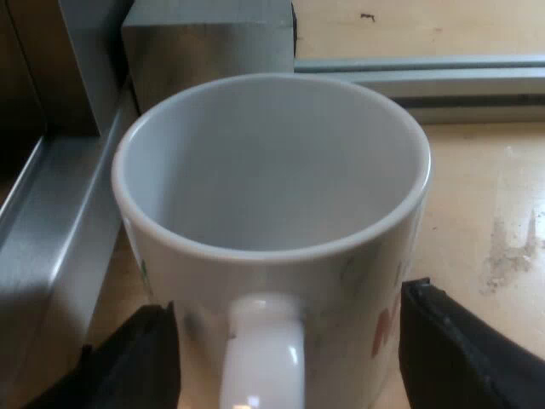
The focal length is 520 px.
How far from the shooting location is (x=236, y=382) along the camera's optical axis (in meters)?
0.104

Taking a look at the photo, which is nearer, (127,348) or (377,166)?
(127,348)

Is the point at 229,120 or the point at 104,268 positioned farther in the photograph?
the point at 104,268

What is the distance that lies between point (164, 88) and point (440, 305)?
0.190 meters

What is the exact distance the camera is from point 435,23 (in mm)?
425

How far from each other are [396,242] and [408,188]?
0.020m

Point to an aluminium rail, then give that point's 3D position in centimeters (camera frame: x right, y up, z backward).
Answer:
(426,77), at (8.1, 7.6, -29.2)

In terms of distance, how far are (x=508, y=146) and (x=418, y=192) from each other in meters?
0.199

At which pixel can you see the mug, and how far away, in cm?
[272, 170], 18.4 cm

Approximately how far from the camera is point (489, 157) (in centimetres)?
29.0

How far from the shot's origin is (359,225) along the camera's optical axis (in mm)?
177

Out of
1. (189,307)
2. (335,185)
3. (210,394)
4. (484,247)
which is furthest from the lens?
(484,247)

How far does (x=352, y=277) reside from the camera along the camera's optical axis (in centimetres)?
11.9

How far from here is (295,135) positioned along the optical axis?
174 mm

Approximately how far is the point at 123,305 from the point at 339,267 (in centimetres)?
13.3

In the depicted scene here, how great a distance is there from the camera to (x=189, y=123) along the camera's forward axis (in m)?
0.161

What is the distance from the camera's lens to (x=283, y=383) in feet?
0.338

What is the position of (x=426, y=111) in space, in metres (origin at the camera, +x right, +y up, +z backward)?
(0.085, 0.060, -0.305)

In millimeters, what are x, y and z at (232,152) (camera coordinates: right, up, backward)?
(-16, 21, -175)
